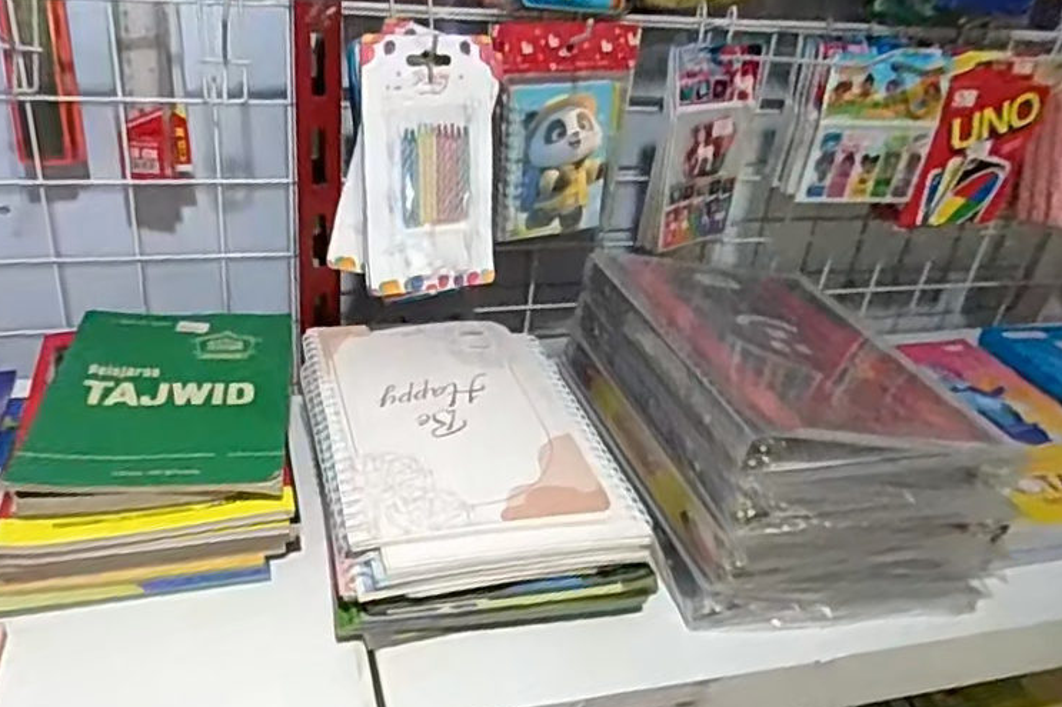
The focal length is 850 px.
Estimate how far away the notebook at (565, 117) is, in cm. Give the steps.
Opposite edges: (565, 17), (565, 234)
Actual span ≈ 14.9 cm
Span in pixels = 234 - 17 = 217 px
Distance from the camera = focal length · actual span / span in pixels = 850 · 14.9 / 217 = 58.4 cm
